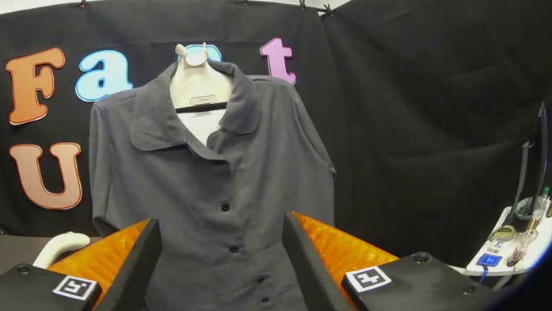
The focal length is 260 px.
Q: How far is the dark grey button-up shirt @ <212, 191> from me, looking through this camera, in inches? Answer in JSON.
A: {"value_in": 17.2}
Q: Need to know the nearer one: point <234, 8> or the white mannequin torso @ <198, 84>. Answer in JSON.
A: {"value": "white mannequin torso @ <198, 84>"}
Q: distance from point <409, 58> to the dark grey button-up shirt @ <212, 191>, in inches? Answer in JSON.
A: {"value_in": 46.1}
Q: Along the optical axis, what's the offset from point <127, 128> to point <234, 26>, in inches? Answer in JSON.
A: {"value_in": 31.1}
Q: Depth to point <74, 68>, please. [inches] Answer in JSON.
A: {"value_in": 32.1}
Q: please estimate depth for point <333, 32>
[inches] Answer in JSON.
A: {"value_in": 56.4}
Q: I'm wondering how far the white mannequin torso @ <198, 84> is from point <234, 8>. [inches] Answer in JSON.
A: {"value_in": 41.1}
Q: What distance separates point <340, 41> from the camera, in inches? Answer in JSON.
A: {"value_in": 55.6}
